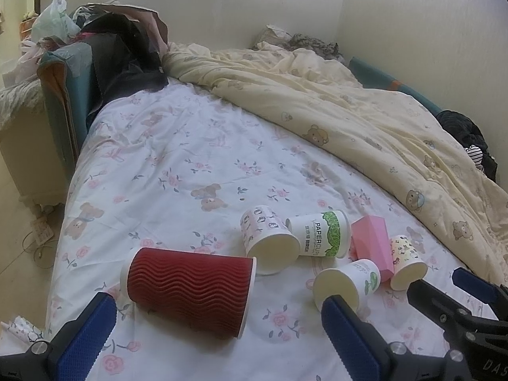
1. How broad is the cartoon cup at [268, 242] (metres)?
0.057 m
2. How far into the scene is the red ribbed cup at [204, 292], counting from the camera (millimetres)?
About 212 mm.
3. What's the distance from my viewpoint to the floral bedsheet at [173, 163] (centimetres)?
The camera is 43.3 cm from the floral bedsheet at [173, 163].
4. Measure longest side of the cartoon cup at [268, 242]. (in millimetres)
Roughly 91 mm at its longest.
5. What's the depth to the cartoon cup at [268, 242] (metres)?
It's 0.278 m away.
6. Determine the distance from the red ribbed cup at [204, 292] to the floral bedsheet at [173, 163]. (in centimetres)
Close to 28.9 cm.
